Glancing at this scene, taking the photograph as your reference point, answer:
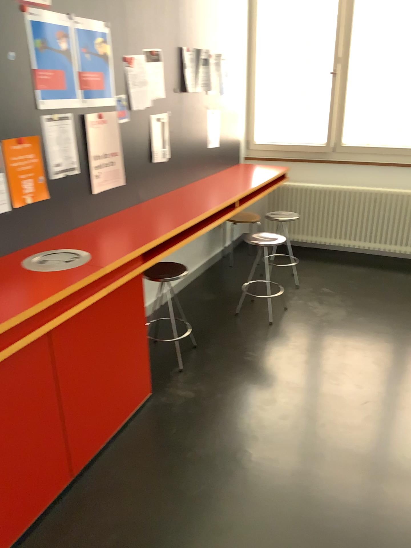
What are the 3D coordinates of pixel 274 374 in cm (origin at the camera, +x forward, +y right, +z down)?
(269, 41, 63)

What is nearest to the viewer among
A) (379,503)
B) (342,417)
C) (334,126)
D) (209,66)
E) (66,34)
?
(379,503)

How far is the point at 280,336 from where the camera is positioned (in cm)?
312

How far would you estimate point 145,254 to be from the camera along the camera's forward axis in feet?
7.32

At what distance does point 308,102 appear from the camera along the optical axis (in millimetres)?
4539

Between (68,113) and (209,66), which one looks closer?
(68,113)

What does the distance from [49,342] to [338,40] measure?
382 centimetres

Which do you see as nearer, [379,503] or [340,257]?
[379,503]

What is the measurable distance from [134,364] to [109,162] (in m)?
1.14

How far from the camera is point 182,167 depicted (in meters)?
3.43

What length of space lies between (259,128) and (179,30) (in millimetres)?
1906

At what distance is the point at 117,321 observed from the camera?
2076 mm

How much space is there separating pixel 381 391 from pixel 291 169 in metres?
2.69

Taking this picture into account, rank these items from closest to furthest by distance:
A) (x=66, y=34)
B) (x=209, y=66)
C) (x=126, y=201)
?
(x=66, y=34)
(x=126, y=201)
(x=209, y=66)

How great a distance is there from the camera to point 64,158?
7.46 ft

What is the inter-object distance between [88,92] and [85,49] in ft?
0.66

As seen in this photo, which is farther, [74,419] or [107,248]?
[107,248]

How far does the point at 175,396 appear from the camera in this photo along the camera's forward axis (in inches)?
98.9

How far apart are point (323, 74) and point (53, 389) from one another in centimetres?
389

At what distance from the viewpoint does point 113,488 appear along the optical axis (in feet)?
6.33

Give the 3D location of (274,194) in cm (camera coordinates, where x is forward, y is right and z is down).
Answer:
(472, 72, -76)

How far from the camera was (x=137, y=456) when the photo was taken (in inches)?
82.5

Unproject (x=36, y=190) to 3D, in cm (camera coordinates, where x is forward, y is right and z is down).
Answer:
(214, -79, -36)
